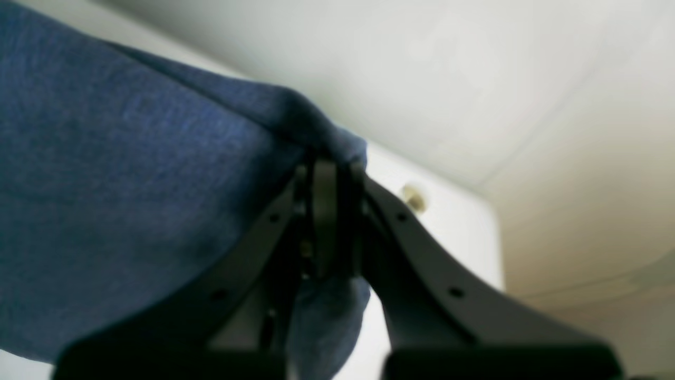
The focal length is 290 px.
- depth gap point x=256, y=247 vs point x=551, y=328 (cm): 2.3
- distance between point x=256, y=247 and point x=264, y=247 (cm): 0.2
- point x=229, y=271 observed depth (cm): 6.4
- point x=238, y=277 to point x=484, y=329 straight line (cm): 4.8
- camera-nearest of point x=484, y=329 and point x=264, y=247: point x=484, y=329
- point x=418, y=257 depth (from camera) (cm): 6.7
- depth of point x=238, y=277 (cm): 6.2
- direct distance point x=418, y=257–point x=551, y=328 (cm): 2.7
